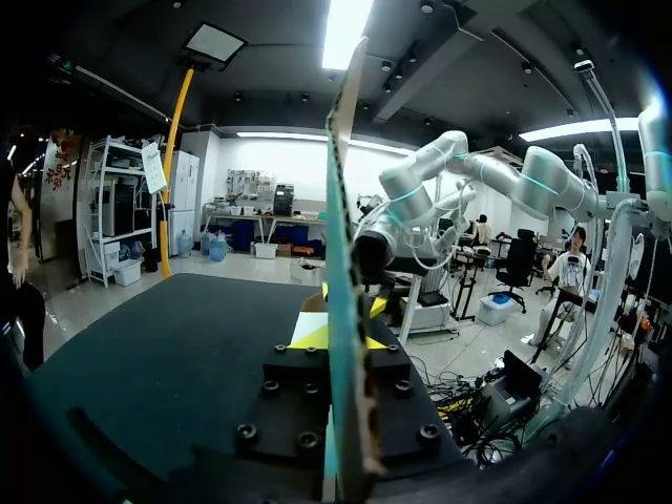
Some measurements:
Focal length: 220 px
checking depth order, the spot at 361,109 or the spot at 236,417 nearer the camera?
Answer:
the spot at 236,417
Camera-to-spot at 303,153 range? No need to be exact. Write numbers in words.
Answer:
four hundred sixty-two centimetres
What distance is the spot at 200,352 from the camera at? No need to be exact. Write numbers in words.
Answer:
thirty centimetres
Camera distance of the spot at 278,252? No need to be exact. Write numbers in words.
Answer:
four hundred twenty-one centimetres
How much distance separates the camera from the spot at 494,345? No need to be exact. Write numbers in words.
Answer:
one hundred fifty-two centimetres
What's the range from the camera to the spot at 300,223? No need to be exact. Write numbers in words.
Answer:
four hundred fifty-three centimetres
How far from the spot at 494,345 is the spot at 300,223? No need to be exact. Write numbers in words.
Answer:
three hundred ninety-nine centimetres
